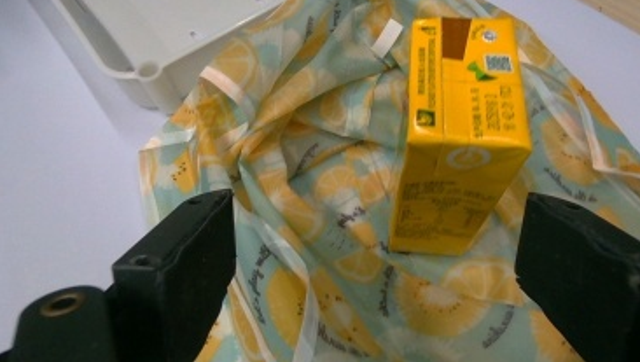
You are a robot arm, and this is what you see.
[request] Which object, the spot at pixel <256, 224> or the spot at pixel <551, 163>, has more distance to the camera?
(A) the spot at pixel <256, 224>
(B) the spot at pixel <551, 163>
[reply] B
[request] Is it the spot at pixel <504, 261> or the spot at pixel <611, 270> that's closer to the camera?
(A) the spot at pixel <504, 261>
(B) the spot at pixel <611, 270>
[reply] B
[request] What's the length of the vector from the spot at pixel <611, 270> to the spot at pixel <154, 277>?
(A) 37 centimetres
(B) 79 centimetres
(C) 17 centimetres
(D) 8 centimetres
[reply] D
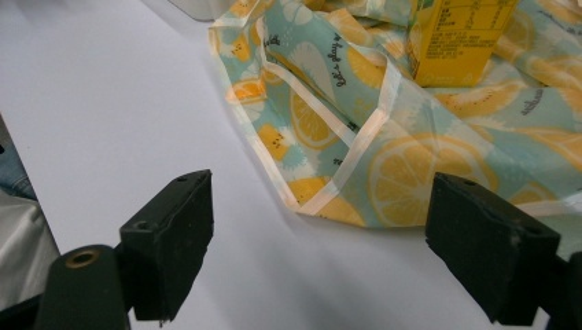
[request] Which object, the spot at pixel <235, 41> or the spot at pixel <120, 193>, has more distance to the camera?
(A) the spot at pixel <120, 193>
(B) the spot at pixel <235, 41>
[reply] B
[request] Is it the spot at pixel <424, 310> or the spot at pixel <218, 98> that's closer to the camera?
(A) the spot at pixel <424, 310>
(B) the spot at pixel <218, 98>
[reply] A
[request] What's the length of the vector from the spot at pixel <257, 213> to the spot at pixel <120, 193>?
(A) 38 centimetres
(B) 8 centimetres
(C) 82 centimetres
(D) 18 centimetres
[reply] B
